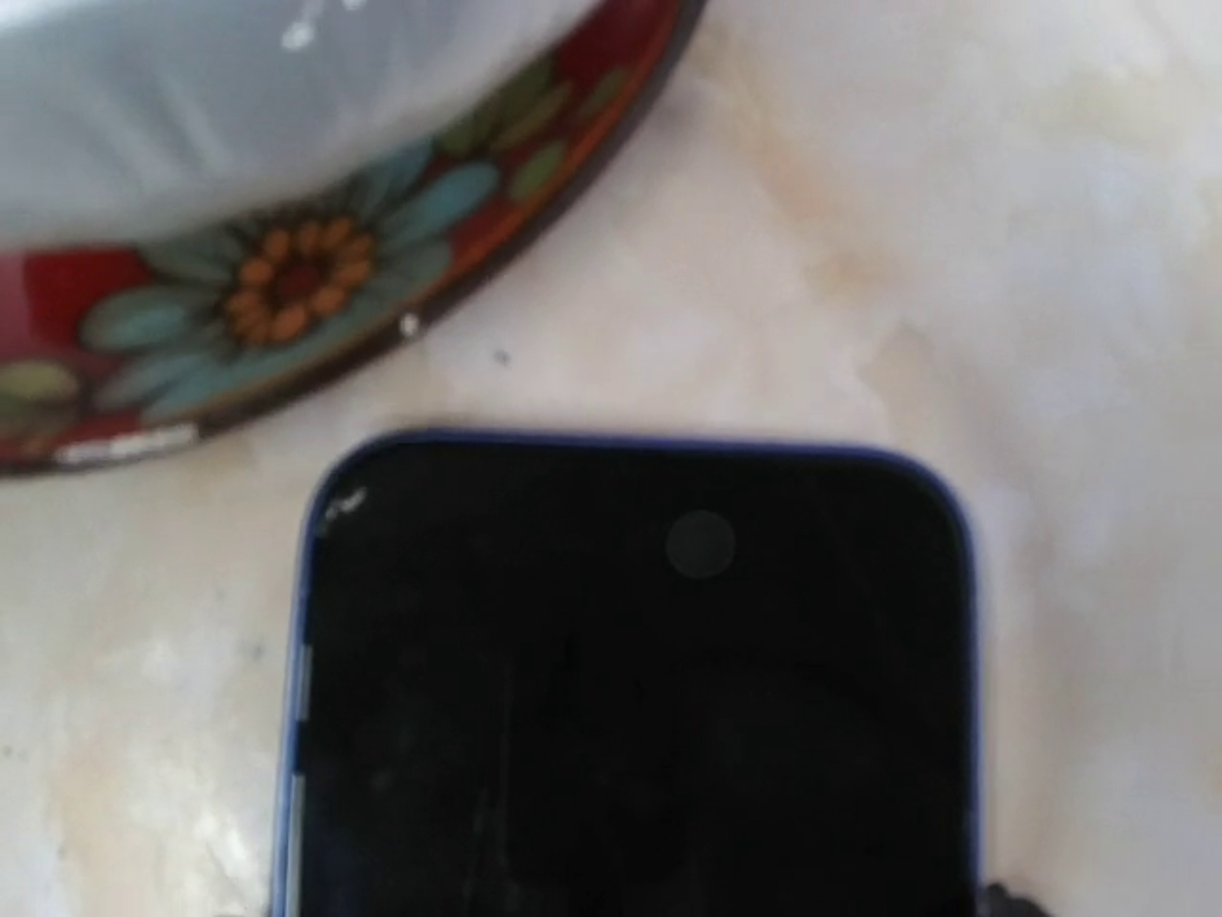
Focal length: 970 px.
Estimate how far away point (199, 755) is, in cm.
9.8
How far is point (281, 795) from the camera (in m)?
0.09
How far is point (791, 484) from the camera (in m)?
0.10
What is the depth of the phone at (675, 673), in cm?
9.7
